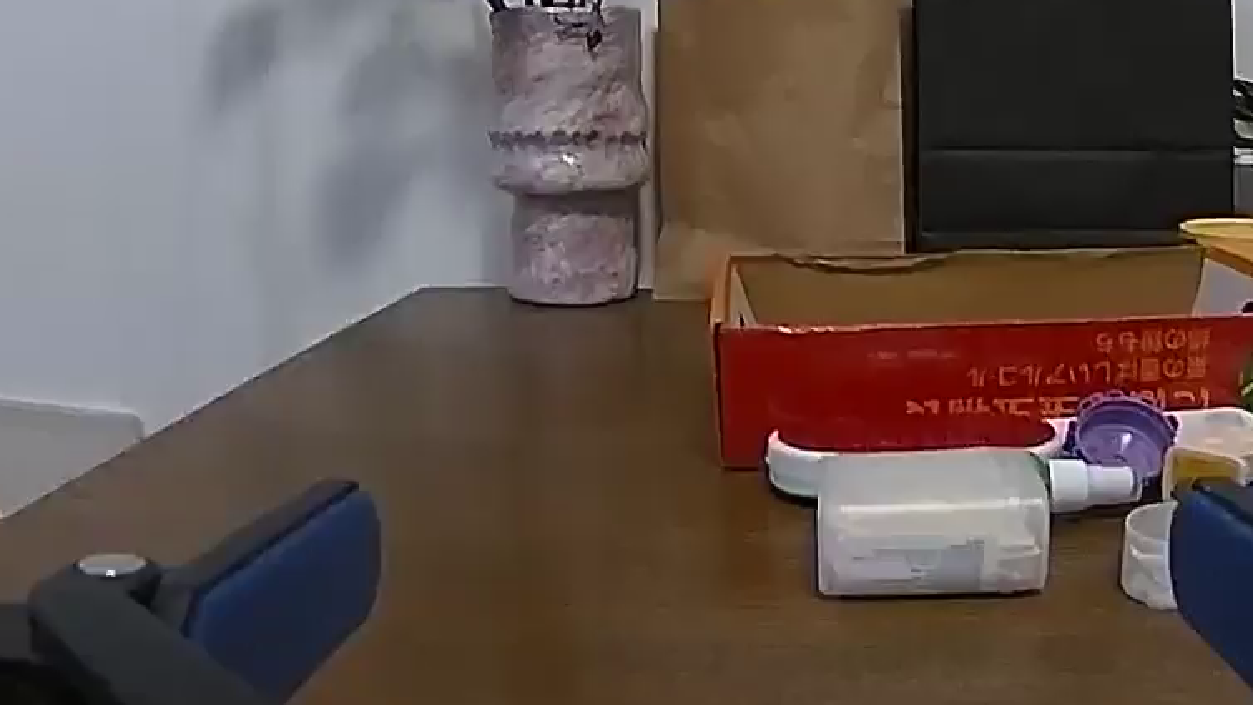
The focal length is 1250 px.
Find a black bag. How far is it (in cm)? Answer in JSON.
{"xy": [1076, 30], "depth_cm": 95.2}
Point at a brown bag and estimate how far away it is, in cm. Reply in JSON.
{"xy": [780, 83], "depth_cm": 102.2}
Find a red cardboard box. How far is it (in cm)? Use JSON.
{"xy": [954, 346], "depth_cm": 58.0}
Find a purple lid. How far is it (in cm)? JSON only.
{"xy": [1120, 428], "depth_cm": 54.4}
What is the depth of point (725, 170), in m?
1.033
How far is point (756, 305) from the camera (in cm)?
80.5
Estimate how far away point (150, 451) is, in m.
0.590
